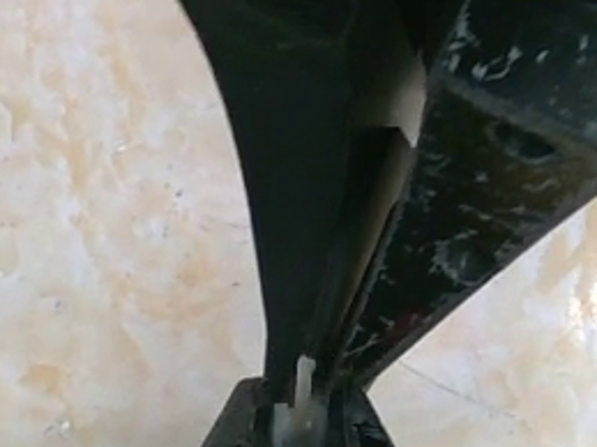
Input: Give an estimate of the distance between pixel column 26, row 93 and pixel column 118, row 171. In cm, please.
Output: Roughly 6.9cm.
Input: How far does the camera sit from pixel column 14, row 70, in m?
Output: Roughly 0.471m.
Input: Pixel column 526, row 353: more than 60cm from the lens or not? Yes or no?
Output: No.
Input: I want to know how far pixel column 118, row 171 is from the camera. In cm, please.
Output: Roughly 44.2cm.
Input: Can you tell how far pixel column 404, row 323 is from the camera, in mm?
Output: Roughly 133mm.
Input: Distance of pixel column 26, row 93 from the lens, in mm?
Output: Roughly 464mm.
